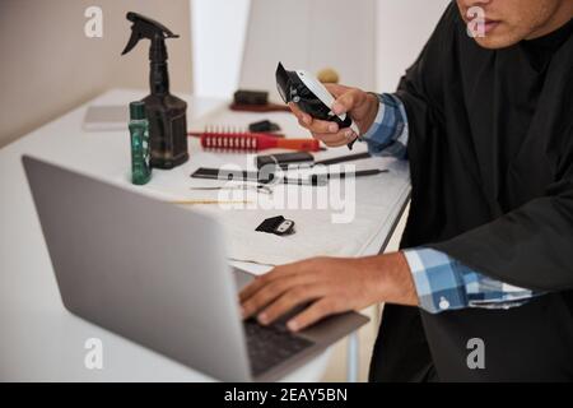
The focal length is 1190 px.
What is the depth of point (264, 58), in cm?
252.4
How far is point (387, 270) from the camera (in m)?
1.453
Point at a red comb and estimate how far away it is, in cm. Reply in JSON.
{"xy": [254, 142], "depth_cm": 196.4}
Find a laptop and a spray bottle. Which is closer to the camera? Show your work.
Laptop: at (162, 278), depth ~ 131.0 cm
Spray bottle: at (161, 97), depth ~ 182.8 cm
Depths: 131.0 < 182.8
Answer: laptop
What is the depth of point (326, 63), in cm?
252.0
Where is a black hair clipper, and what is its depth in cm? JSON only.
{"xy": [311, 97], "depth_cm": 176.5}
